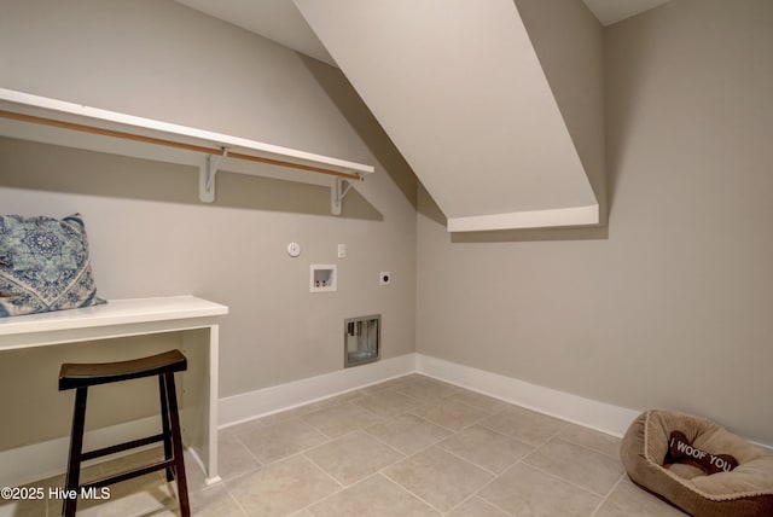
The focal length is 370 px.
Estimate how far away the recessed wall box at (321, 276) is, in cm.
284.8
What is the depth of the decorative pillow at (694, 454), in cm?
181.1
